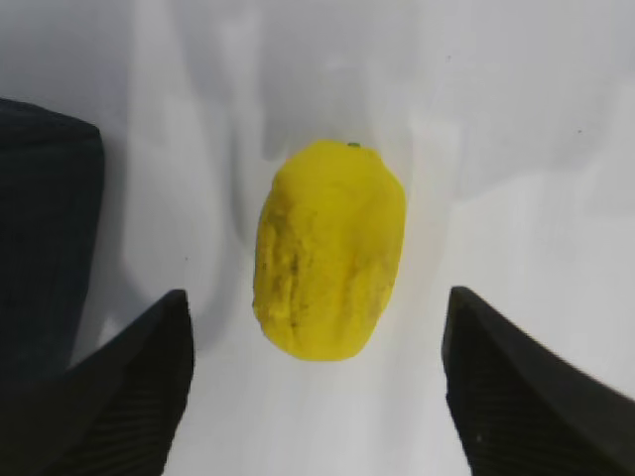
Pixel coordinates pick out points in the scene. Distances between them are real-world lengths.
**Find the distance between the spot at <452, 220> and the spot at <197, 26>.**
approx 4.7 in

**Give me the depth of the spot at <452, 220>.**
Roughly 6.7 in.

**Report the depth value at the spot at <576, 261>.**
6.4 in.

**Depth reading at the spot at <185, 282>?**
7.8 in or so.

**How far into the scene is the spot at <210, 347>, counting from the camera?**
Estimated at 7.8 in.

**what depth is the spot at <197, 26> at**
About 7.3 in from the camera.

